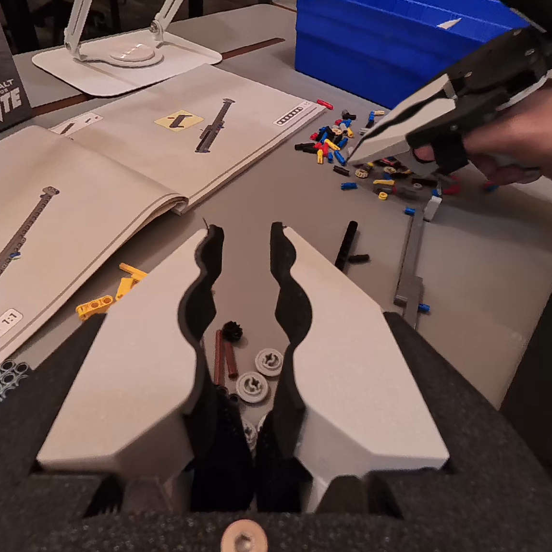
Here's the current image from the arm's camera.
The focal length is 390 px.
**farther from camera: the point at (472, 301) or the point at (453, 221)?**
the point at (453, 221)

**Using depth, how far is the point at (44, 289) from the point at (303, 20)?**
483mm

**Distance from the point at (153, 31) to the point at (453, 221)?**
510mm

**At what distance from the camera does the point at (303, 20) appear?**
522mm

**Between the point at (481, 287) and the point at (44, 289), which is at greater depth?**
the point at (481, 287)

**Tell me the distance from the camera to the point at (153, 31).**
568mm

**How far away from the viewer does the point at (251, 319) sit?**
262mm

